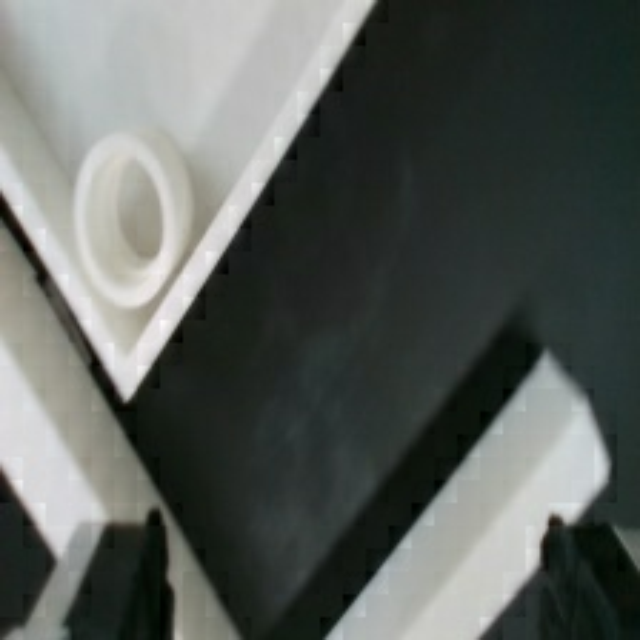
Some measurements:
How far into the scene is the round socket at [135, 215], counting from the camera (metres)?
The camera is 0.173 metres from the round socket at [135, 215].
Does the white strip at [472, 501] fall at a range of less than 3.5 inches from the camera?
No.
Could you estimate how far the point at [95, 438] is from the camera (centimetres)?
Its depth is about 17.3 centimetres.
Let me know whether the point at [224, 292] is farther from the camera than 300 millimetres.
No.
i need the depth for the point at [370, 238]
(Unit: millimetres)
183 millimetres, roughly.
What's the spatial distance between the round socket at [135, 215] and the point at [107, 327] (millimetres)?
Best guess: 30 millimetres.
